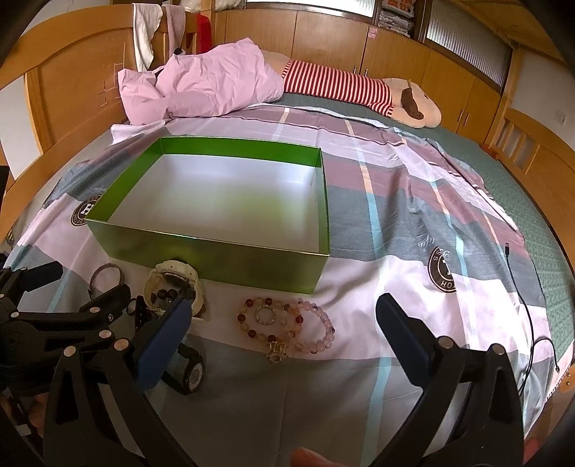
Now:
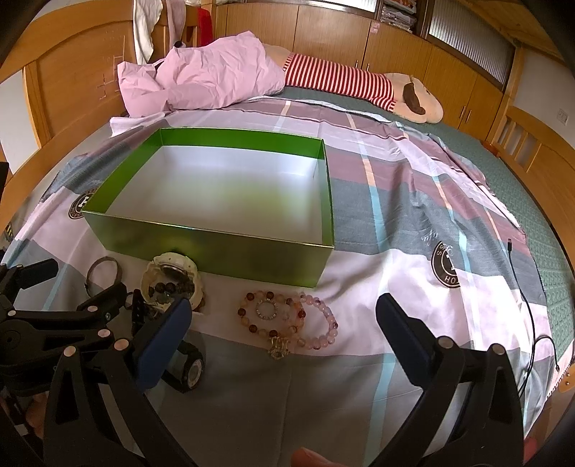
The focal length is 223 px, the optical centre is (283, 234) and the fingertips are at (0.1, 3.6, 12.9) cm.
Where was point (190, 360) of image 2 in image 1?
[191, 364]
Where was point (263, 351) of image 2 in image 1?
[262, 355]
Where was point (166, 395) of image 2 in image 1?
[167, 397]
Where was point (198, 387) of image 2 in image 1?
[199, 390]
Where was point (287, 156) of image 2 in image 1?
[285, 164]
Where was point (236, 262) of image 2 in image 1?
[236, 269]
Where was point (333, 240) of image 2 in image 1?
[329, 248]
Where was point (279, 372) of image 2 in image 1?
[277, 376]
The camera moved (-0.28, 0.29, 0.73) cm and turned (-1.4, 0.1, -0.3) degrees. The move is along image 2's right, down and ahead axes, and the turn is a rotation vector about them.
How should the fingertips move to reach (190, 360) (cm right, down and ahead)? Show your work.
Same point in image 1: (191, 364)
Lens distortion: too large to triangulate
Estimated depth ≈ 15.7 cm
Right of the camera ≈ -8.1 cm
Down from the camera ≈ 10.9 cm
From the fingertips = (right, down, depth) - fingertips = (-8.1, 10.9, 15.7) - (0.1, 3.6, 12.9) = (-8.2, 7.3, 2.8) cm
Between the fingers? no
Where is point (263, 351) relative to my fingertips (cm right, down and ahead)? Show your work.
Same point in image 1: (262, 355)
Lens distortion: too large to triangulate
Estimated depth ≈ 18.0 cm
Right of the camera ≈ -1.8 cm
Down from the camera ≈ 10.5 cm
From the fingertips = (right, down, depth) - fingertips = (-1.8, 10.5, 18.0) - (0.1, 3.6, 12.9) = (-1.9, 6.9, 5.1) cm
Between the fingers? no
